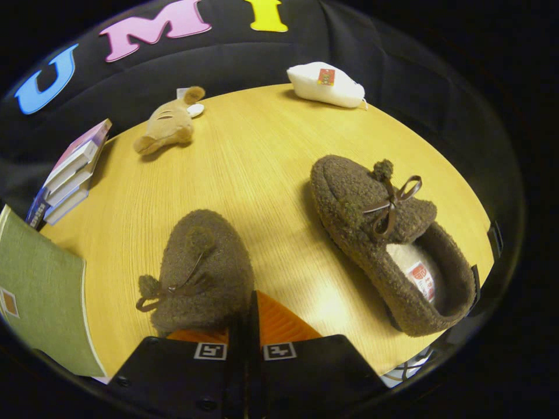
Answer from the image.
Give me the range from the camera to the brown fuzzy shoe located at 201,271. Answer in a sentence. Relative to the camera, the brown fuzzy shoe located at 201,271 sits at a depth of 11.1 centimeters.
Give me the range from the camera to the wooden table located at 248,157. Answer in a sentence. Relative to the camera, the wooden table located at 248,157 sits at a depth of 27.2 centimeters.
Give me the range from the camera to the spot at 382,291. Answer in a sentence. Relative to the camera, the spot at 382,291 sits at a depth of 13.0 centimeters.
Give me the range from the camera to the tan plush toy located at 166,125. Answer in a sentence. Relative to the camera, the tan plush toy located at 166,125 sits at a depth of 27.4 centimeters.
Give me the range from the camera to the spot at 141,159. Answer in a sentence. Relative to the camera, the spot at 141,159 sits at a depth of 31.1 centimeters.
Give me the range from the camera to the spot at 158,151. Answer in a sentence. Relative to the camera, the spot at 158,151 sits at a depth of 31.6 centimeters.
